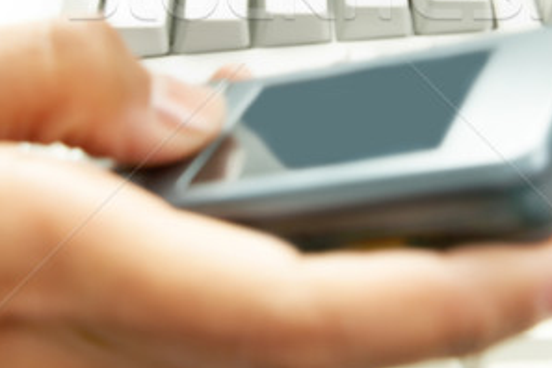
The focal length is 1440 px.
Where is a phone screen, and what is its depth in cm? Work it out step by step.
Location: (346, 118)
Edges: (190, 181), (476, 80)
Size in the image = sqrt((476 - 190)^2 + (181 - 80)^2) = 303 px
Actual size: about 5.8 cm
Depth = focal length * actual size / size in the image = 1440 * 5.8 / 303 = 27.6 cm
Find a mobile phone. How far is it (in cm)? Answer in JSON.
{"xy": [409, 144], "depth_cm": 26.0}
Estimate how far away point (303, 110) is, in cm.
28.6
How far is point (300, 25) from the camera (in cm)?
34.5
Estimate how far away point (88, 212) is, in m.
0.26
